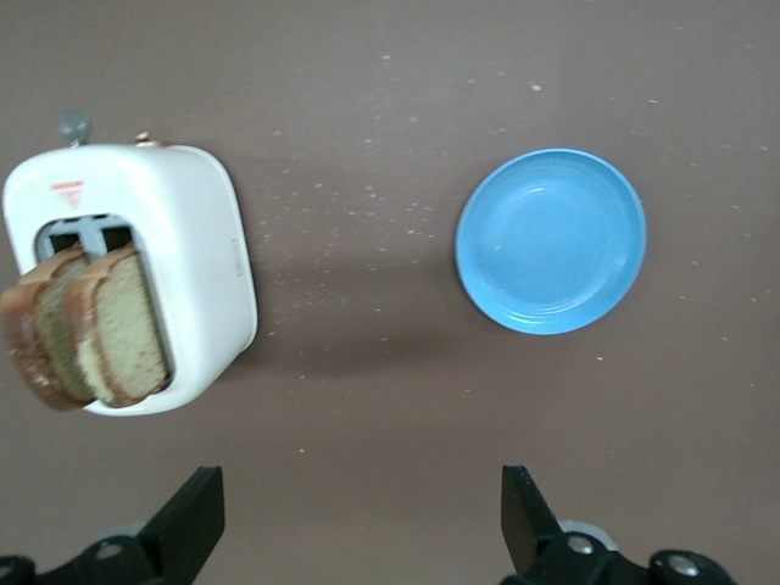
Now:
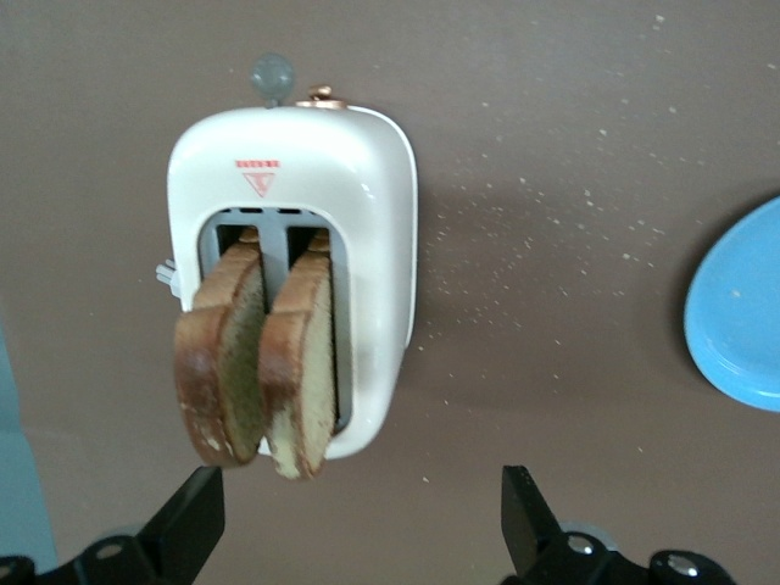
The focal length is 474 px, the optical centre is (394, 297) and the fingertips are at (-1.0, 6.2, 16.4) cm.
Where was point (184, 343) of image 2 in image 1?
[8, 306]
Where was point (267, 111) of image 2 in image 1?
[72, 148]
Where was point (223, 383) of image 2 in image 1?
[46, 335]
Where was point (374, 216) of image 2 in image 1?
[162, 212]
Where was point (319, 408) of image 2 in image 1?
[135, 355]
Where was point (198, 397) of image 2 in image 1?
[23, 343]
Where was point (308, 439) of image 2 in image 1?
[119, 370]
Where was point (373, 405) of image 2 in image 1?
[193, 358]
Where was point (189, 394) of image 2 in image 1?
[15, 341]
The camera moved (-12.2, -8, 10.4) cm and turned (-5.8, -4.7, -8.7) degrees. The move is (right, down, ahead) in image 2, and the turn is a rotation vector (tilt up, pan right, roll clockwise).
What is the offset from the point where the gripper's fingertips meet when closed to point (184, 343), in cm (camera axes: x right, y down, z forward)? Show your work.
In image 1: (8, 306)
Lens distortion: small
Without the rotation = (8, 306) rotated by (5.8, 4.7, 8.7) degrees = (72, 206)
Parallax in y = 206 - 343 = -137 px
Pixels from centre = 206 - 297 = -91 px
Depth = (focal length * move down - pixels from centre * move ahead) / parallax = (474 * (-8) - (-91) * 10.4) / (-137) = (-3792 - (-946.4)) / (-137) = -2845.6 / (-137) = 20.8 cm
Right of the camera = (x - centre x) * depth / focal length = (184 - 394) * 20.8 / 474 = -9.2 cm
Down from the camera = (y - centre y) * depth / focal length = (343 - 297) * 20.8 / 474 = 2.0 cm
Offset = (right, down, depth) - fingertips = (-9.2, 2.0, 20.8) - (-1.0, 6.2, 16.4) = (-8.2, -4.2, 4.4) cm
If I closed now, would that point be between the fingertips? no
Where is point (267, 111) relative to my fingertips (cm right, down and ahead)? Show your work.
In image 1: (72, 148)
Lens distortion: small
Without the rotation = (72, 148) rotated by (5.8, 4.7, 8.7) degrees = (143, 58)
Parallax in x = 143 - 267 = -124 px
Pixels from centre = 143 - 394 = -251 px
Depth = (focal length * move right - pixels from centre * move ahead) / parallax = (474 * (-12.2) - (-251) * 10.4) / (-124) = (-5782.8 - (-2610.4)) / (-124) = -3172.4 / (-124) = 25.6 cm
Right of the camera = (x - centre x) * depth / focal length = (267 - 394) * 25.6 / 474 = -6.9 cm
Down from the camera = (y - centre y) * depth / focal length = (111 - 297) * 25.6 / 474 = -10.0 cm
Offset = (right, down, depth) - fingertips = (-6.9, -10.0, 25.6) - (-1.0, 6.2, 16.4) = (-5.9, -16.2, 9.2) cm
If I closed now, would that point be between the fingertips? no
